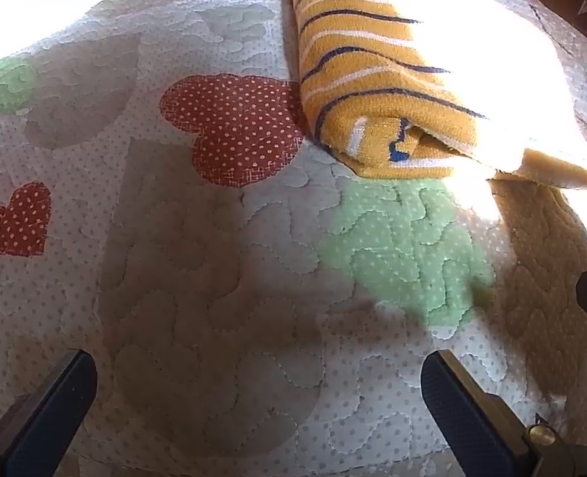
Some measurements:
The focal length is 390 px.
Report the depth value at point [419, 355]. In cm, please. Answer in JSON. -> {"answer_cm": 14.8}
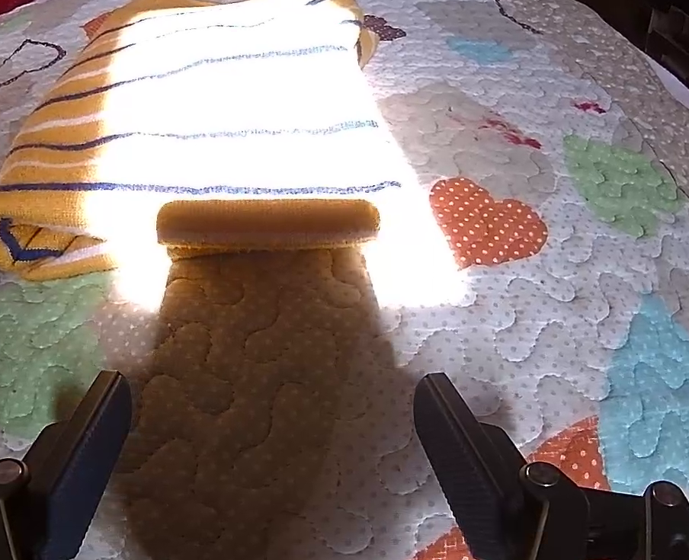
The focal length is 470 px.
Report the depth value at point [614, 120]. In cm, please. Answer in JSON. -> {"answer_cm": 27.6}
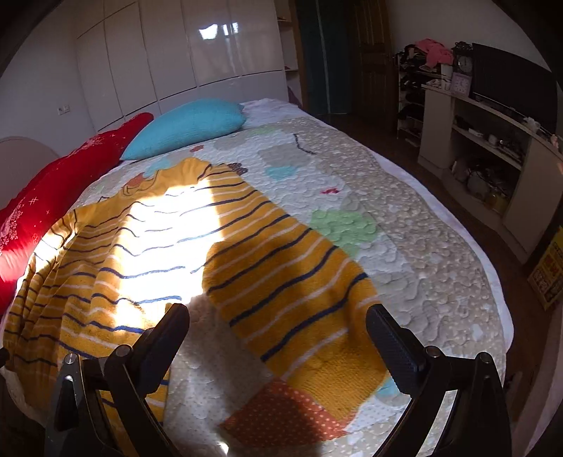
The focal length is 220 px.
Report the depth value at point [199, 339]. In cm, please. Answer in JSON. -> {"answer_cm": 16.9}
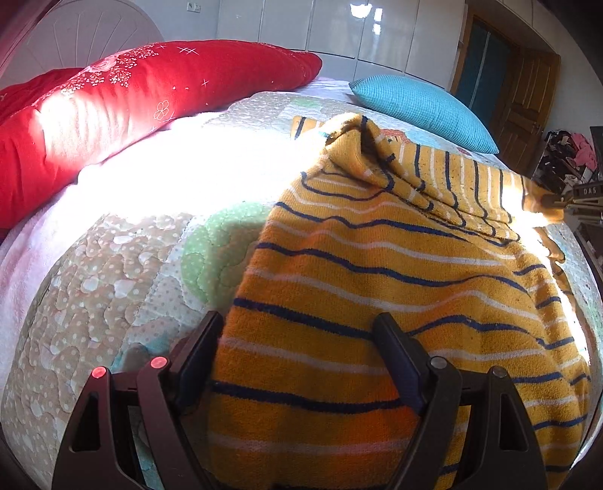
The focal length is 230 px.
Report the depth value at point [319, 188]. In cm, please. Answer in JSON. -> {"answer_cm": 18.3}
